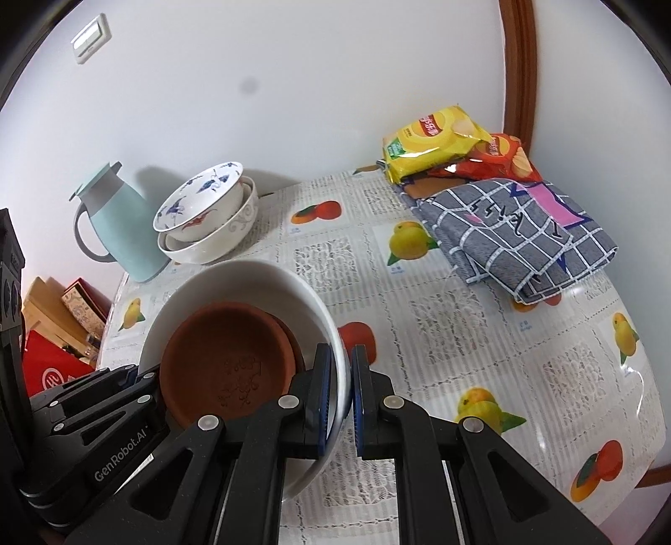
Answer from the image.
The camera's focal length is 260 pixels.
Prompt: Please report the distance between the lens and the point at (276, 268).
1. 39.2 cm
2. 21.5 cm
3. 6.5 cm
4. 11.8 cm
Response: 4

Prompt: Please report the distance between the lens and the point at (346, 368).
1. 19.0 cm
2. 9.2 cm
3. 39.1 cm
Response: 2

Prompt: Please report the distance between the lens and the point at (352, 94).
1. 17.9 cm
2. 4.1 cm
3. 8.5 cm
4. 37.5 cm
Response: 4

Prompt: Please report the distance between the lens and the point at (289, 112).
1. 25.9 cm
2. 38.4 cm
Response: 2

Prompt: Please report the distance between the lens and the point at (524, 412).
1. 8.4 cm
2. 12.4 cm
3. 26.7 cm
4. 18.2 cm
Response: 4

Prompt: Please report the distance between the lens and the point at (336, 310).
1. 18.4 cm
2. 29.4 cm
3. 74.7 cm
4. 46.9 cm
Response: 2

